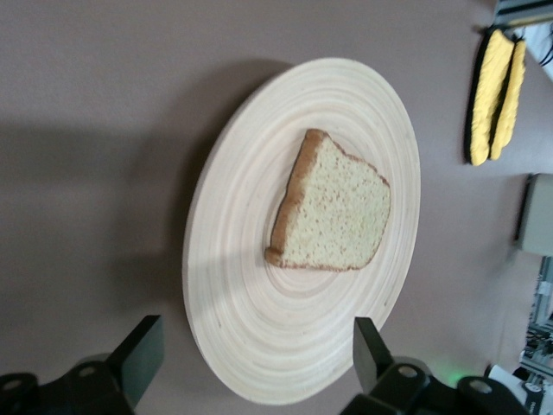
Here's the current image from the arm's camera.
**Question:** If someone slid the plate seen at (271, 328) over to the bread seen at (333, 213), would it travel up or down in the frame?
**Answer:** up

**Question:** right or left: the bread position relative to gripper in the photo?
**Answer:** right

